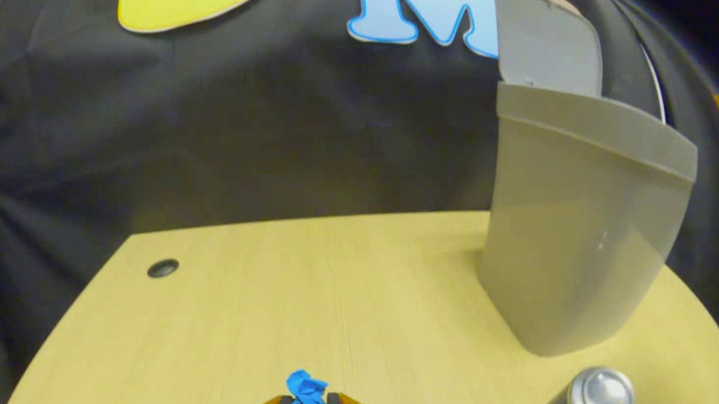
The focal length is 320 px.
depth of the point at <347, 143> (inches): 22.4
camera distance the point at <196, 75> minus the point at <491, 282> (inches): 3.4
estimated 3D distance, the point at <289, 115> to the point at <245, 106> (inches): 3.1
camera-to-point at <289, 115> distance (inches): 20.9
the point at <177, 167> range from camera (inches): 20.1
